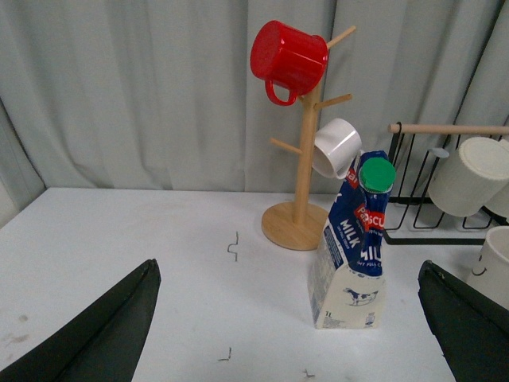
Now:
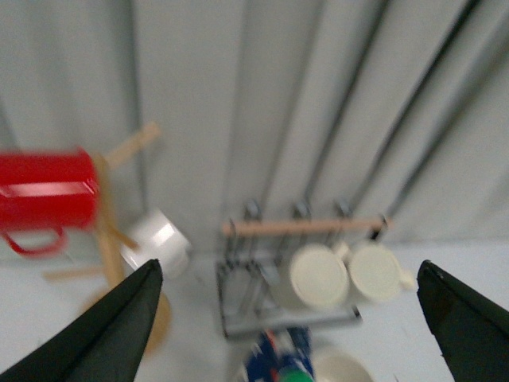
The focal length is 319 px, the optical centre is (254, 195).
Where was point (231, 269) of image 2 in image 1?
hidden
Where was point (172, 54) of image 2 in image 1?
out of view
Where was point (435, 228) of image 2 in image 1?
out of view
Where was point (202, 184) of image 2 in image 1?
[369, 97]
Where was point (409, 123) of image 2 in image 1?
out of view
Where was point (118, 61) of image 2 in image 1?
out of view
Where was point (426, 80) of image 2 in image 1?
out of view
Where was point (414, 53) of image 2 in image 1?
out of view
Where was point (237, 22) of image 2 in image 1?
out of view
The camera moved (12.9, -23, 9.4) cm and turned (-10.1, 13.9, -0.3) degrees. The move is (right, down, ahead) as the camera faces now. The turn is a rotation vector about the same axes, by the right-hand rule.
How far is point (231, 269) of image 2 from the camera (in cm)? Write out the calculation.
In image 1: hidden, so can't triangulate
Estimated depth: about 54.3 cm
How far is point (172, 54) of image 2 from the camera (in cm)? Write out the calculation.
In image 1: out of view, so can't triangulate
Estimated depth: about 28.6 cm
